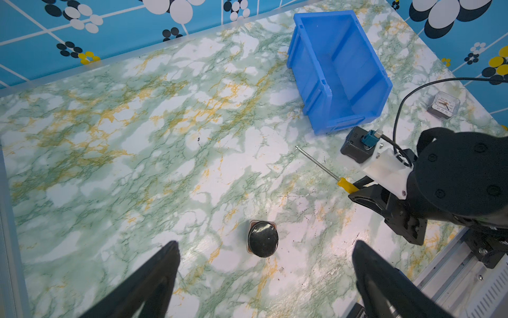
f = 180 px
<question>Along the approach axis only, how far from the fingertips to the thin shaft?
(1) 0.313 metres (2) 0.105 metres (3) 0.181 metres</question>
<answer>1</answer>
<question>What's the forward offset of the black lid at x=263, y=236 from the fingertips along the tool axis?
(1) 0.076 metres (2) 0.036 metres (3) 0.052 metres (4) 0.110 metres</question>
<answer>4</answer>
<question>Is the thin shaft on the left or right of the gripper as seen in the photo?
(1) left (2) right</question>
<answer>2</answer>
<question>Sideways adjustment for the black lid at x=263, y=236?</question>
<answer>0.005 metres right</answer>
